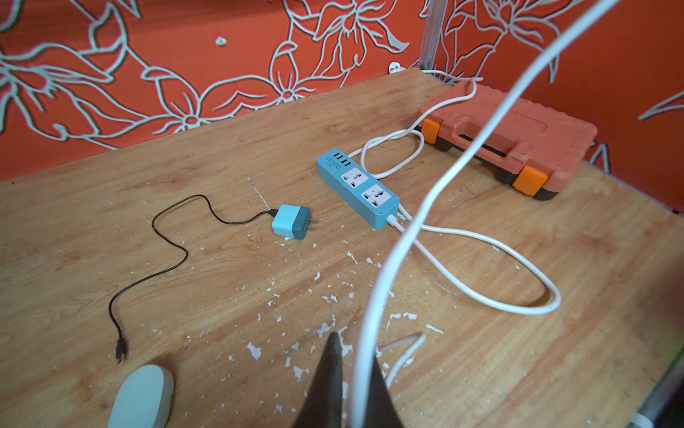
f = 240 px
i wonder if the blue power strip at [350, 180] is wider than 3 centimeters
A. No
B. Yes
B
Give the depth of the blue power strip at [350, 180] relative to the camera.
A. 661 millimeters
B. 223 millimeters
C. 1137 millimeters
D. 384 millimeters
D
